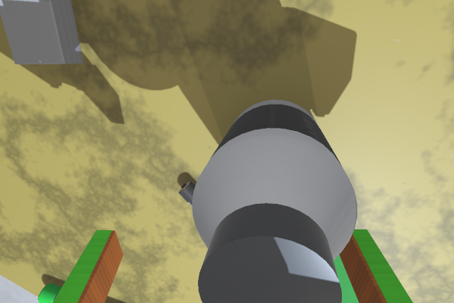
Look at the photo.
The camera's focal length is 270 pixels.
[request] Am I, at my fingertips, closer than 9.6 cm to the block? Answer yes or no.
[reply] No
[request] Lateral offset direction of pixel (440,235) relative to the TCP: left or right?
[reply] Right
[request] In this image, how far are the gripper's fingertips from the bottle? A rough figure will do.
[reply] 6 cm
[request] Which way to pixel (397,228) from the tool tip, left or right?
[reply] Right
